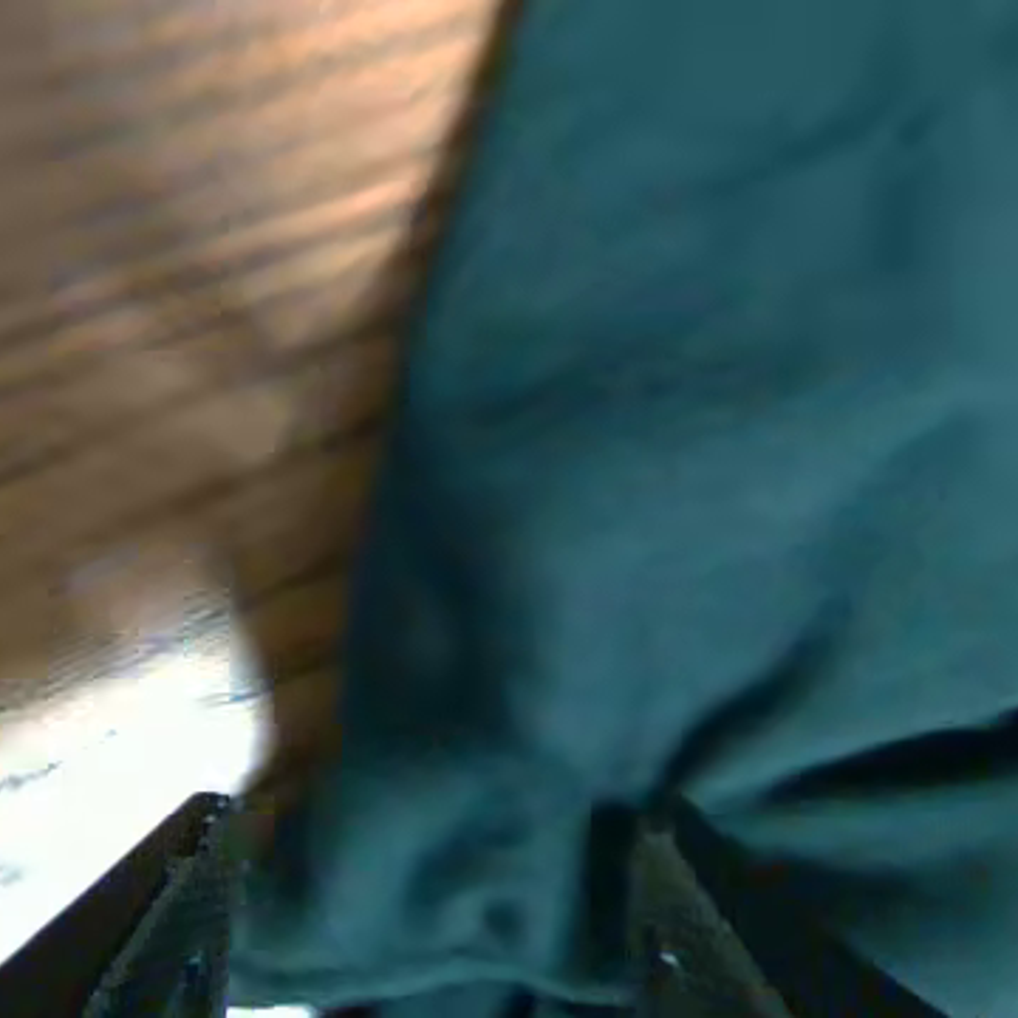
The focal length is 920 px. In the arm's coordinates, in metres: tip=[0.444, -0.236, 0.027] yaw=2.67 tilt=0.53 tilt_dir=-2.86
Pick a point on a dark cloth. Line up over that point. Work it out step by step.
Dark cloth: pixel (841, 550)
Where the gripper would land: (309, 728)
Error right in the image ≈ 0.095 m
Error up in the image ≈ 0.021 m
Image right, in the arm's axes = (cos(yaw), sin(yaw)) = (cos(2.67), sin(2.67)) = (-0.891, 0.454)
Image up, in the arm's axes = (-sin(yaw), cos(yaw)) = (-0.454, -0.891)
Move = error right × image right + error up × image up = 0.095 × (-0.891, 0.454) + 0.021 × (-0.454, -0.891) = (-0.094, 0.024) m
Target = tip + move = (0.444, -0.236) + (-0.094, 0.024) = (0.350, -0.212) m
Length of the move = √((-0.094)² + 0.024²) = 0.097 m
Lined up to begin with (within 0.02 m)? 0.097 ≥ 0.02, so no
